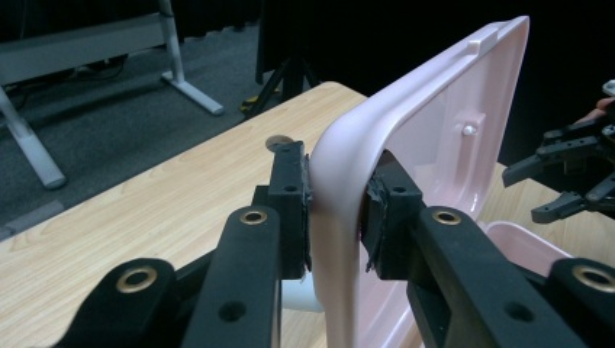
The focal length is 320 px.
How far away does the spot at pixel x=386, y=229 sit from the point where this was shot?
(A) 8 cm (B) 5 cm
A
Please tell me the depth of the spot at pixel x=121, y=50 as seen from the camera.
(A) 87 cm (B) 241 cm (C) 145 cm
C
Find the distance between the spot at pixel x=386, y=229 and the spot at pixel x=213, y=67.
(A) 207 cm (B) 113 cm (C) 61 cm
A
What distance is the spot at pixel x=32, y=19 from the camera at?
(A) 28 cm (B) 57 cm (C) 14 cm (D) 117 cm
D
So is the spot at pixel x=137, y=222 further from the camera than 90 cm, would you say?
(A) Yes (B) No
B
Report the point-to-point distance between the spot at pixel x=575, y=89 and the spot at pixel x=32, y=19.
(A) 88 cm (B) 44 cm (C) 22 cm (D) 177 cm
D
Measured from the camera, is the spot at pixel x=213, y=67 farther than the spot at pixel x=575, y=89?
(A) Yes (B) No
A
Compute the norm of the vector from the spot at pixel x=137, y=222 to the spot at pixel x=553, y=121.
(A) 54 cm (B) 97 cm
B
